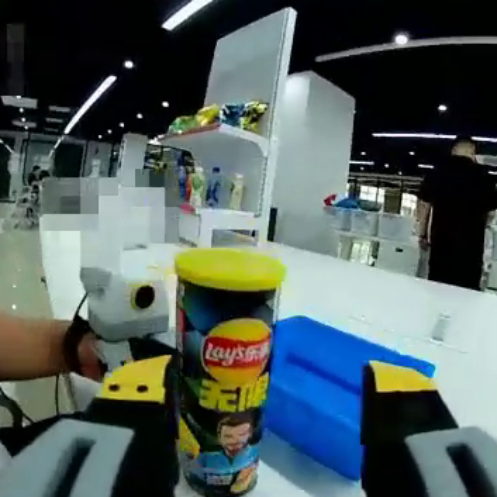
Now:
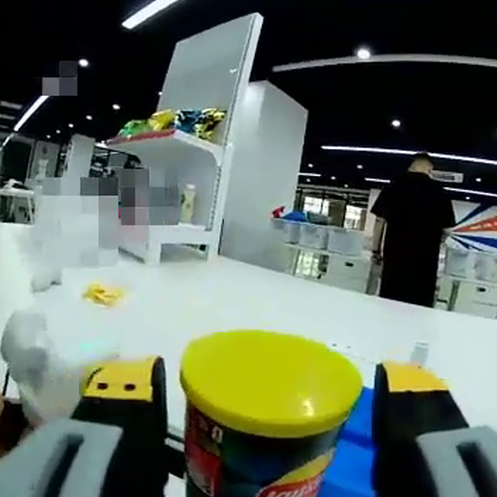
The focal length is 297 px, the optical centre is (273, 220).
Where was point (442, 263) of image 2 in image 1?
[489, 249]
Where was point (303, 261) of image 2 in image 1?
[358, 249]
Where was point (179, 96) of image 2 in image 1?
[223, 91]
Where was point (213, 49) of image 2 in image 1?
[252, 46]
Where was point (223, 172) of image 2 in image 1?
[269, 161]
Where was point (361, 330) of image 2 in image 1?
[392, 305]
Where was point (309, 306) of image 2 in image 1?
[347, 283]
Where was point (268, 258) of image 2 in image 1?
[320, 245]
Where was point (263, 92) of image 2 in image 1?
[309, 82]
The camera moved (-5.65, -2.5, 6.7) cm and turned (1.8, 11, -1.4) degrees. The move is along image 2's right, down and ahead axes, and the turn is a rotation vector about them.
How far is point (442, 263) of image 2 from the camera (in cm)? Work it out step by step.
Match in image 1: (489, 249)
Lens distortion: too large to triangulate
Depth by eye ~ 209.3 cm
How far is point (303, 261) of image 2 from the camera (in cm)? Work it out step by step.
Match in image 1: (358, 249)
Lens distortion: small
Corrected for the turn = (358, 249) rotated by (-1.8, -11, 1.4) degrees = (298, 259)
Shift in x = 298 - 303 = -5 px, too small to triangulate
Depth by eye ~ 290.4 cm
